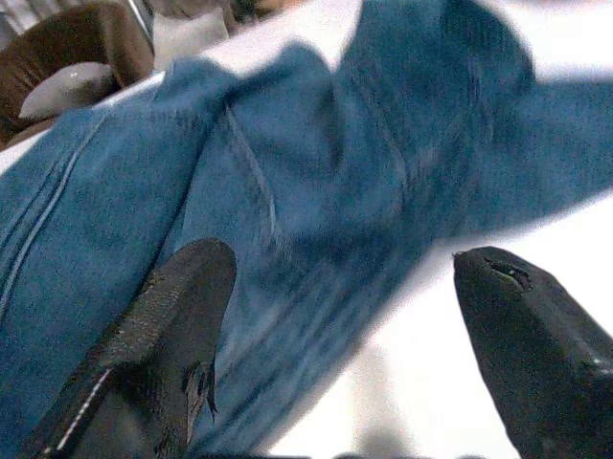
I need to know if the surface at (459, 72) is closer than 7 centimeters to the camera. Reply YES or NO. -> NO
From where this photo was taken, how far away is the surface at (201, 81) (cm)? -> about 19.6 centimeters
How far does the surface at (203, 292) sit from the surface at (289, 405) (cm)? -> about 7.4 centimeters
